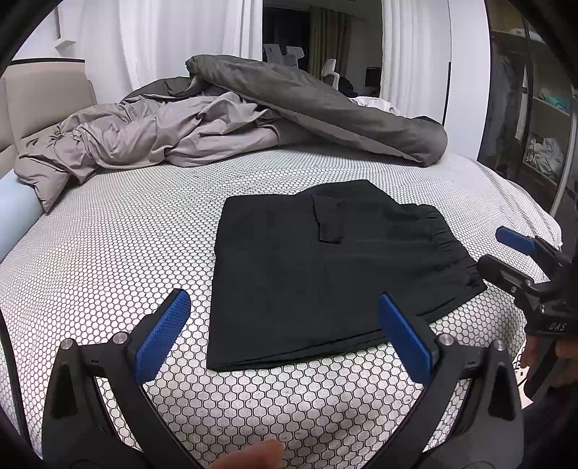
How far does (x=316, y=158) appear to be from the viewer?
1.946 ft

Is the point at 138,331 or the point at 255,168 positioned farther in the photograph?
the point at 255,168

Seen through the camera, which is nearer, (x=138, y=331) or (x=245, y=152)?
(x=138, y=331)

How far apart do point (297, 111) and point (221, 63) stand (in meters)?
0.374

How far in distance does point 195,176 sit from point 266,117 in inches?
11.18

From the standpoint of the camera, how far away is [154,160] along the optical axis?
566 millimetres

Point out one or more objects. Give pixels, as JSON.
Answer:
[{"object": "black pants", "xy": [325, 274]}, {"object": "honeycomb-patterned mattress", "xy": [126, 235]}]

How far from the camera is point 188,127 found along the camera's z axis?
1.848 ft

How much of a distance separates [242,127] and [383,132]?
0.405 m

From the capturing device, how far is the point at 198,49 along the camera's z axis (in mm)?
1219

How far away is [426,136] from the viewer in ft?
1.684

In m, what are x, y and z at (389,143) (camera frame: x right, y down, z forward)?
(0.300, -0.244, 0.535)

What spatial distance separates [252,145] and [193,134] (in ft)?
0.587

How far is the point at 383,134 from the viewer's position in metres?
0.523

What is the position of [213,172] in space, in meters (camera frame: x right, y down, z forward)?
(-0.169, -0.144, 0.514)

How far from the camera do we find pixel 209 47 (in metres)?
1.233

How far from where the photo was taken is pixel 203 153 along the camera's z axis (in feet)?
1.863
